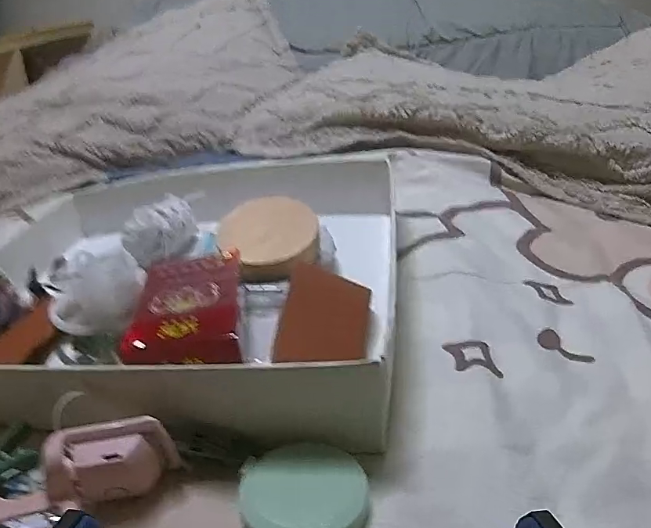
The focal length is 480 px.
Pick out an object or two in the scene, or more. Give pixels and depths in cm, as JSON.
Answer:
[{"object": "rumpled beige blanket", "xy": [385, 105], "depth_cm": 54.1}, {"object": "bedspread", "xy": [580, 386], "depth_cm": 21.0}, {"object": "grey pillow", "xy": [463, 26], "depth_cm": 81.6}, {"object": "green round tin", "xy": [306, 500], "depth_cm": 16.0}]

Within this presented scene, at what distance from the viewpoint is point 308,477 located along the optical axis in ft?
0.56

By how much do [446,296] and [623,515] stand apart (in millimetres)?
168

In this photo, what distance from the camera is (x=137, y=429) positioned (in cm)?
16.8

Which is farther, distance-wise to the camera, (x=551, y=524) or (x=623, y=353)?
(x=623, y=353)

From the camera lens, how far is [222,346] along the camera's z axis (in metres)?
0.20

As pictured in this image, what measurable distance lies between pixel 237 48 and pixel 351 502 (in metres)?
0.80

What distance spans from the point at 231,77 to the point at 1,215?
1.364 ft

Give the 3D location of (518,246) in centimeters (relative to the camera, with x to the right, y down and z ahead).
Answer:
(14.7, -1.8, 35.1)

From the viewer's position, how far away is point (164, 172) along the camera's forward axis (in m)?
0.61

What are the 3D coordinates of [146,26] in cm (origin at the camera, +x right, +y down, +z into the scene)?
(-32.1, -46.7, 79.4)

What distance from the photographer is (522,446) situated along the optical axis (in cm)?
18.1

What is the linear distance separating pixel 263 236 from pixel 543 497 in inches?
8.65

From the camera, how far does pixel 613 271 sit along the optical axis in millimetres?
315

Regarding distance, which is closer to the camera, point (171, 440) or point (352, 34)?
point (171, 440)

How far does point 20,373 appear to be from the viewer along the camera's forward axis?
0.18 meters

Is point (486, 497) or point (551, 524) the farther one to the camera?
point (486, 497)

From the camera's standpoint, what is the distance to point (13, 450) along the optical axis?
0.593ft
